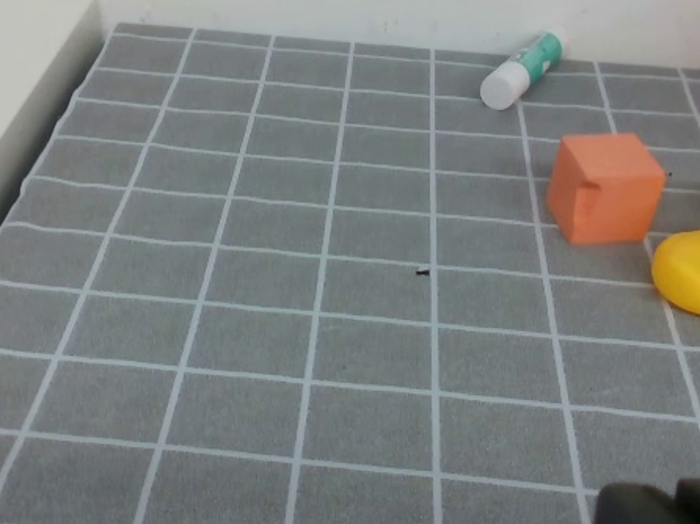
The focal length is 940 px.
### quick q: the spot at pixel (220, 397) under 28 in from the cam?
yes

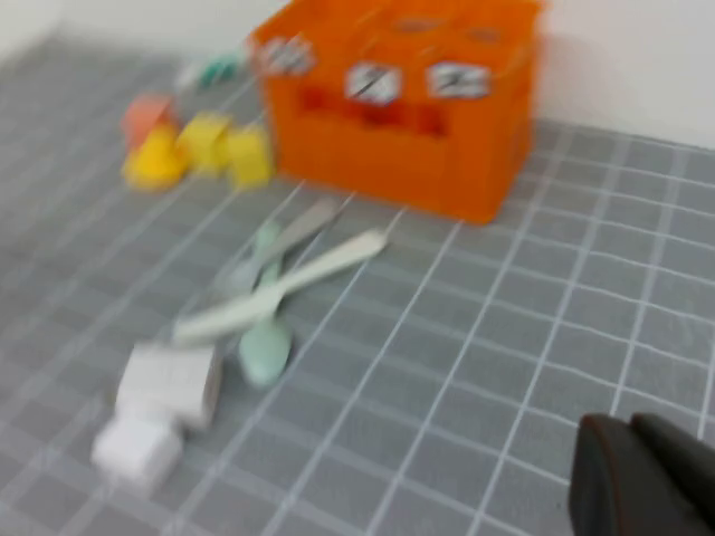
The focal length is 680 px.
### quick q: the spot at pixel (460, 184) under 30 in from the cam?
yes

